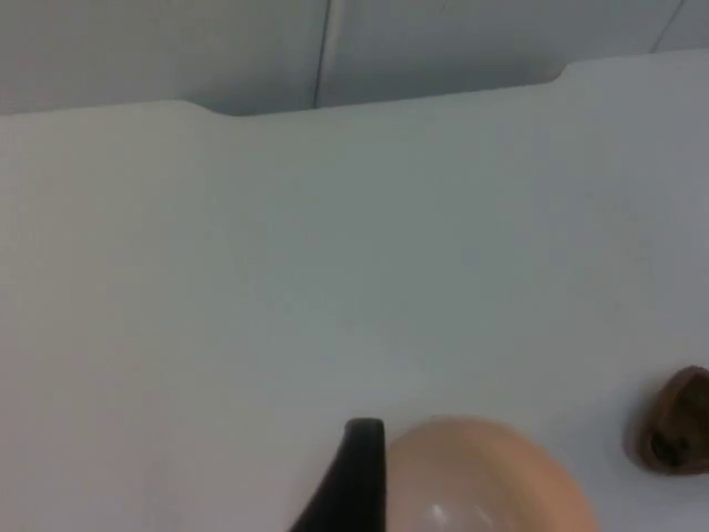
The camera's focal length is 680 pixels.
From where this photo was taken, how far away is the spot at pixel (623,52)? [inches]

30.0 in

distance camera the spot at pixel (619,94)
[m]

0.730 m

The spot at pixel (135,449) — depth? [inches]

17.1 in

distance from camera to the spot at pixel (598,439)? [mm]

497 mm

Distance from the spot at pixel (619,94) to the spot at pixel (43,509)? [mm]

657 mm

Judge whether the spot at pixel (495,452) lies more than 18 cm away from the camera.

yes

